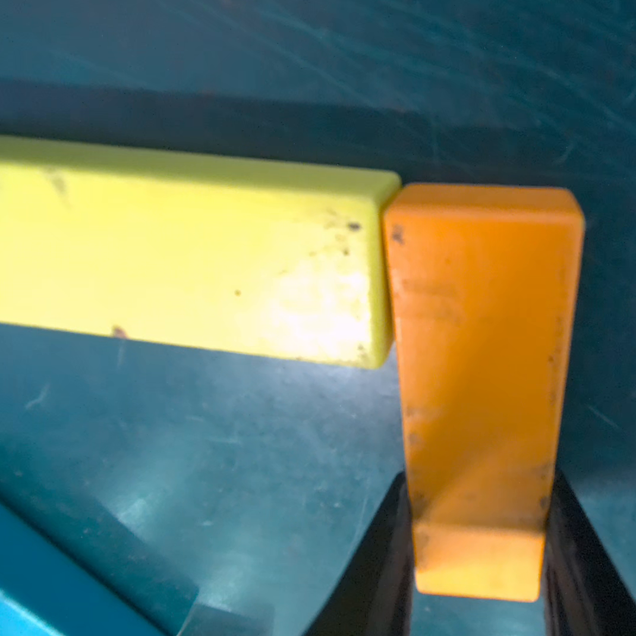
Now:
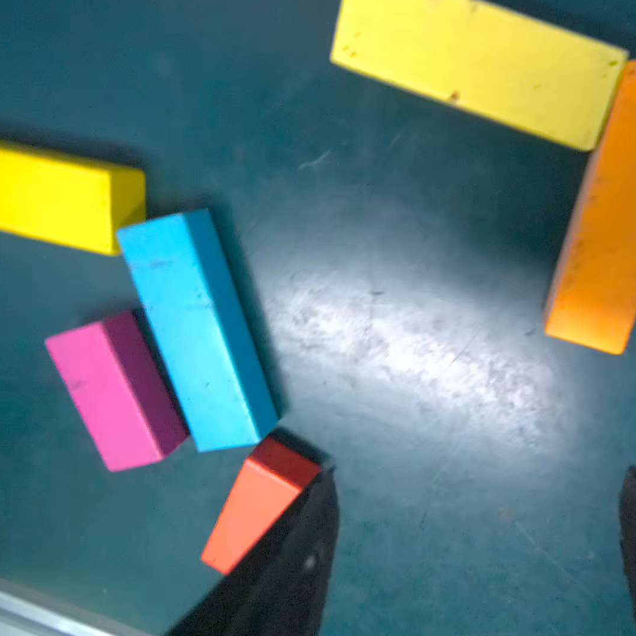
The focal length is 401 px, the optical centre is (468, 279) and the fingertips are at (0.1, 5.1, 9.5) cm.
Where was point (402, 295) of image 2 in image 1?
[223, 546]
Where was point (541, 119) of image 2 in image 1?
[271, 341]
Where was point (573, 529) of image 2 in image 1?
out of view
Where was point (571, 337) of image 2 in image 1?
[458, 590]
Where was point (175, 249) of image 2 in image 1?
out of view
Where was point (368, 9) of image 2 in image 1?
out of view
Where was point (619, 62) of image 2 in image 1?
[363, 223]
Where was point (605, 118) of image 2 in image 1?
[378, 324]
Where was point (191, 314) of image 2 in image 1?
out of view
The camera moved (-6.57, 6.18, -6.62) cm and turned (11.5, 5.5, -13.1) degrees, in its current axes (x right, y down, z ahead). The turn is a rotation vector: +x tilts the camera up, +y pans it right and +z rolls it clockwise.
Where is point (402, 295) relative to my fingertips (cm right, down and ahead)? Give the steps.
In image 1: (223, 546)
Lens distortion: small
Without the rotation = (223, 546) rotated by (-11.5, -5.5, 13.1) degrees = (37, 622)
Disparity in x = 37 - 402 = -365 px
Pixels from centre = 37 - 468 = -431 px
Depth = (focal length * move right - pixels from centre * move ahead) / disparity = (401 * (-6.57) - (-431) * (-6.62)) / (-365) = (-2634.57 - 2853.22) / (-365) = -5487.79 / (-365) = 15.0 cm
Right of the camera = (x - centre x) * depth / focal length = (402 - 468) * 15.0 / 401 = -2.5 cm
Down from the camera = (y - centre y) * depth / focal length = (295 - 279) * 15.0 / 401 = 0.6 cm
Offset = (right, down, depth) - fingertips = (-2.5, 0.6, 15.0) - (0.1, 5.1, 9.5) = (-2.6, -4.5, 5.5) cm
Between the fingers? no
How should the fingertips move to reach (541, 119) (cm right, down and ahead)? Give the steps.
In image 1: (271, 341)
Lens distortion: small
Without the rotation = (271, 341) rotated by (-11.5, -5.5, 13.1) degrees = (191, 376)
Disparity in x = 191 - 541 = -350 px
Pixels from centre = 191 - 468 = -277 px
Depth = (focal length * move right - pixels from centre * move ahead) / disparity = (401 * (-6.57) - (-277) * (-6.62)) / (-350) = (-2634.57 - 1833.74) / (-350) = -4468.31 / (-350) = 12.8 cm
Right of the camera: about 2.3 cm
Down from the camera: about -4.7 cm
Offset = (right, down, depth) - fingertips = (2.3, -4.7, 12.8) - (0.1, 5.1, 9.5) = (2.2, -9.8, 3.3) cm
Between the fingers? no
